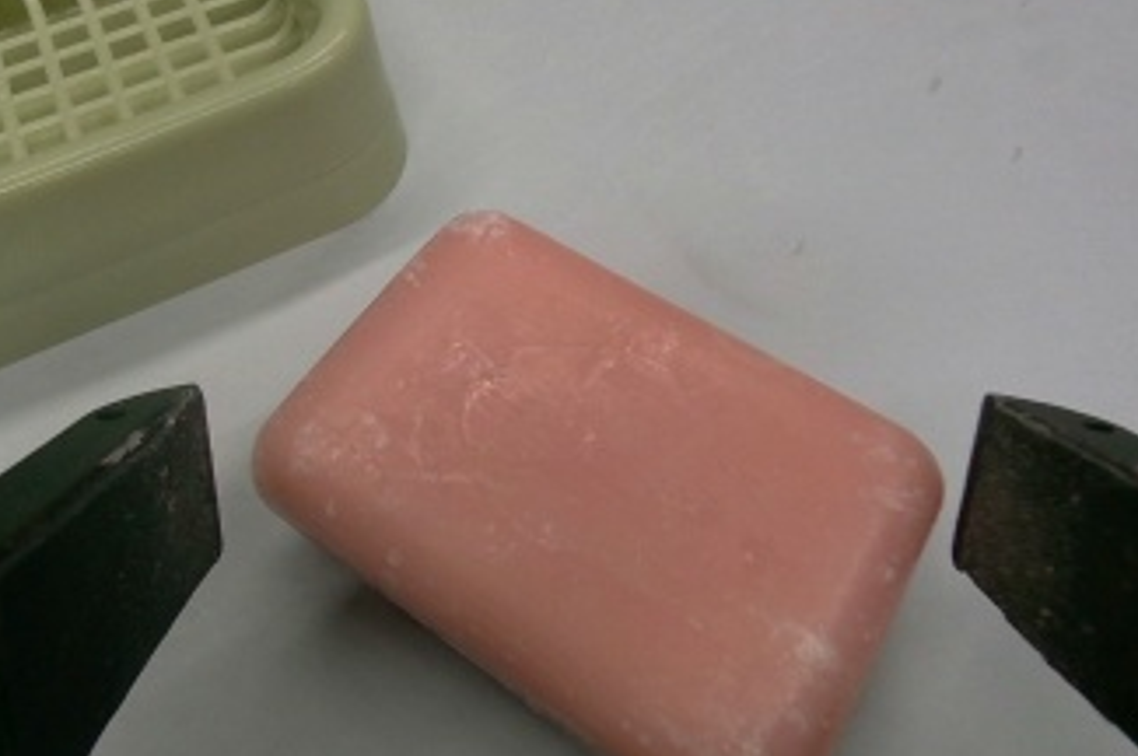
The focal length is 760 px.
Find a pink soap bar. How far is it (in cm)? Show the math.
Position in the image: (625, 502)
Endpoints: (325, 361), (869, 658)
Span in the image = √((869 - 325)² + (658 - 361)²) = 620 px
Physical span ≈ 7.2 cm
Distance from the camera = focal length · physical span / span in the image = 760 · 7.2 / 620 = 8.8 cm
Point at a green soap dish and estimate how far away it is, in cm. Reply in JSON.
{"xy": [155, 82], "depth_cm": 14.1}
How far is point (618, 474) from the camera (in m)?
0.089
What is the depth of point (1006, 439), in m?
0.079
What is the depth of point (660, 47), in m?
0.165
